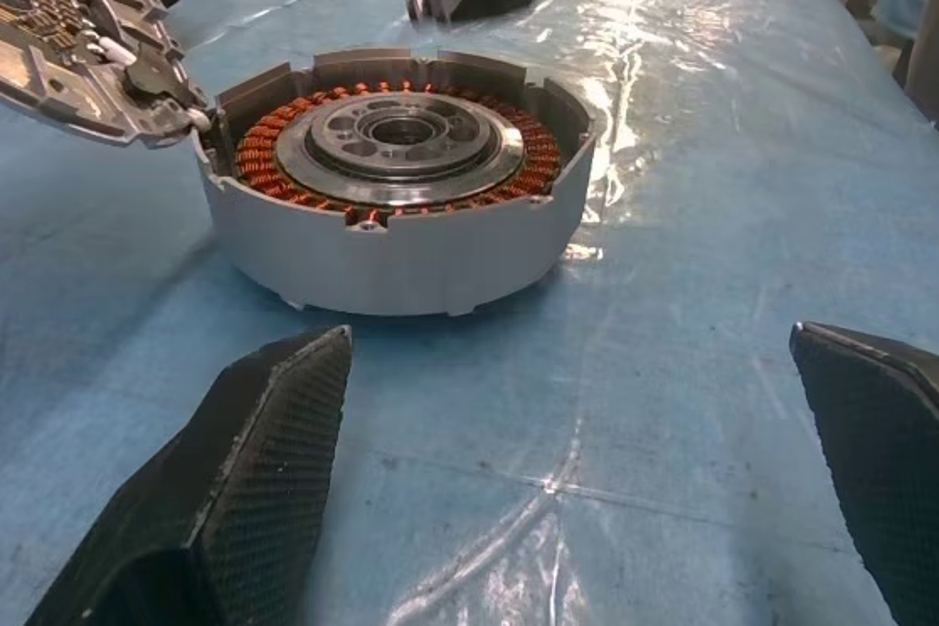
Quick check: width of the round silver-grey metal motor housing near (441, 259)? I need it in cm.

I'd say 7.9 cm.

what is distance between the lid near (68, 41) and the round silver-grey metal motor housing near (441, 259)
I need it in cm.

My estimate is 8.2 cm.

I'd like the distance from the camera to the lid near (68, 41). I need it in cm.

The camera is 12.2 cm from the lid near (68, 41).

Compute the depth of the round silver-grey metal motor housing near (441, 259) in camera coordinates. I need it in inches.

About 5.0 in from the camera.

